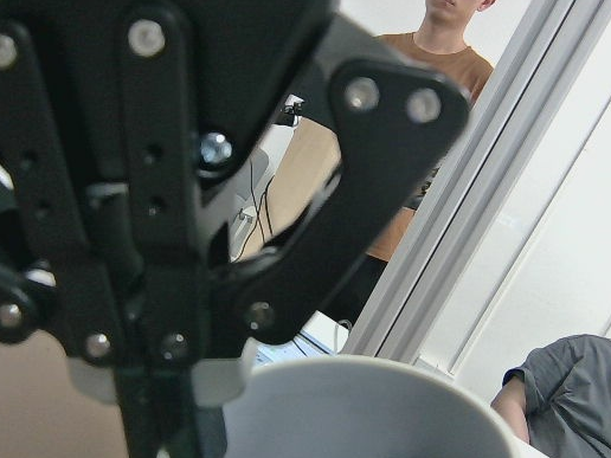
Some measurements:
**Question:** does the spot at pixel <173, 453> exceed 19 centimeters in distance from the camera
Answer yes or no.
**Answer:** no

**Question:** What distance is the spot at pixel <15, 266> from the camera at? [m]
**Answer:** 0.116 meters

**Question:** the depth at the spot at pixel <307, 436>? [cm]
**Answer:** 16.1 centimeters

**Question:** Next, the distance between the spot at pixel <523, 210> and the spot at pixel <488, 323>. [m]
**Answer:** 0.495 meters

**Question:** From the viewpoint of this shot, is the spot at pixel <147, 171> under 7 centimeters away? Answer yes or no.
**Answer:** no

